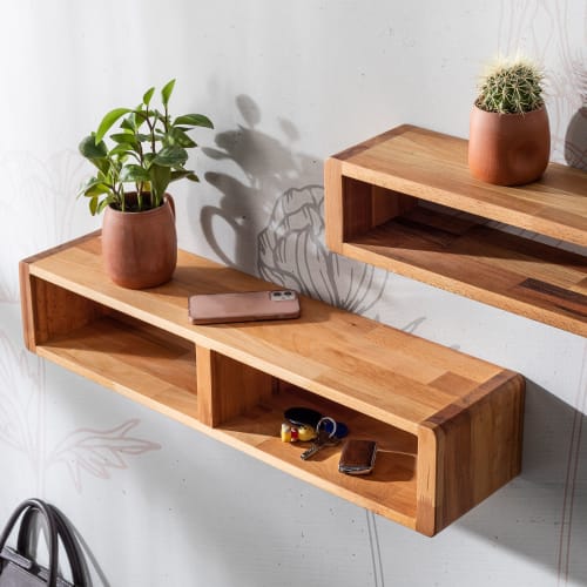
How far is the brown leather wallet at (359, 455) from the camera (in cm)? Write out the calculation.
Edge pixels: (339, 457), (376, 457)
Physical size parallel to the image plane ≈ 6.1 cm
Apparent size = 376 - 339 = 37 px
Focal length ≈ 1820 px
Distance = focal length × physical size / apparent size = 1820 × 6.1 / 37 = 300.1 cm
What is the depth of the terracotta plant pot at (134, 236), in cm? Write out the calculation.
Edge pixels: (166, 193), (166, 283)
Physical size parallel to the image plane ≈ 16.6 cm
Apparent size = 283 - 193 = 90 px
Distance = focal length × physical size / apparent size = 1820 × 16.6 / 90 = 335.7 cm
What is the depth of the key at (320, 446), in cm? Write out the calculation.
Edge pixels: (300, 457), (336, 436)
Physical size parallel to the image plane ≈ 7.3 cm
Apparent size = √((336 - 300)² + (457 - 436)²) = 42 px
Distance = focal length × physical size / apparent size = 1820 × 7.3 / 42 = 316.3 cm
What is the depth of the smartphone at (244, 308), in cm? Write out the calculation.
Edge pixels: (188, 310), (299, 303)
Physical size parallel to the image plane ≈ 19.9 cm
Apparent size = √((299 - 188)² + (310 - 303)²) = 111 px
Distance = focal length × physical size / apparent size = 1820 × 19.9 / 111 = 326.3 cm
